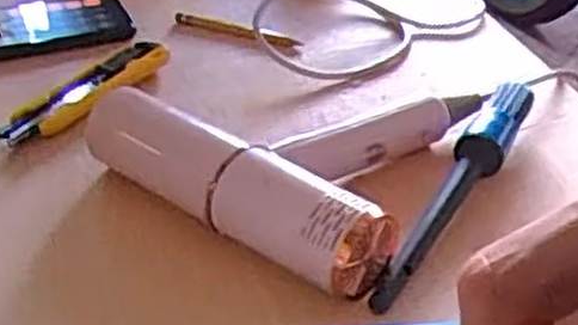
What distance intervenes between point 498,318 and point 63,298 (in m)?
0.328

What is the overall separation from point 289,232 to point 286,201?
0.051 feet

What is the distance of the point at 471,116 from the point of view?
579mm

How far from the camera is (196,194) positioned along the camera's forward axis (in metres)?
0.500

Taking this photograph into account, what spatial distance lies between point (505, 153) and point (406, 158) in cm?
6.0

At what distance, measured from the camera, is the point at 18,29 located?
2.257ft

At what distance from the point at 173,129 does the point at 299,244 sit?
0.372 ft

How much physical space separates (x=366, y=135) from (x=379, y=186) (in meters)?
0.046

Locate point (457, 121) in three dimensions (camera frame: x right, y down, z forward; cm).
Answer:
(10.7, -2.6, 58.0)

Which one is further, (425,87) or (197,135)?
(425,87)

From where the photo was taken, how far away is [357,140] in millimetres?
526

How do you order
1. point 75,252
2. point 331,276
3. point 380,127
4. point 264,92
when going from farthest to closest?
1. point 264,92
2. point 380,127
3. point 75,252
4. point 331,276

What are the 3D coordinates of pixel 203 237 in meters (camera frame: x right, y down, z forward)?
(-0.047, 0.041, 0.498)

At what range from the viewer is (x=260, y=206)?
17.73 inches

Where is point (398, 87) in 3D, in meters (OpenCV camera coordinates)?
(0.077, -0.053, 0.647)

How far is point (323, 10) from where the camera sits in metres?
0.738

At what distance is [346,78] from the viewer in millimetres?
648

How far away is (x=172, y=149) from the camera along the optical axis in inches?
19.91

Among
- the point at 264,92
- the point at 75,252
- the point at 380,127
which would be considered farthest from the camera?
the point at 264,92

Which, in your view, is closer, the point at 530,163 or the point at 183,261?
the point at 183,261

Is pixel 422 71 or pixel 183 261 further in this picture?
pixel 422 71

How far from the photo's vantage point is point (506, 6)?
91.36 inches

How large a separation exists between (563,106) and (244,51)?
230 millimetres
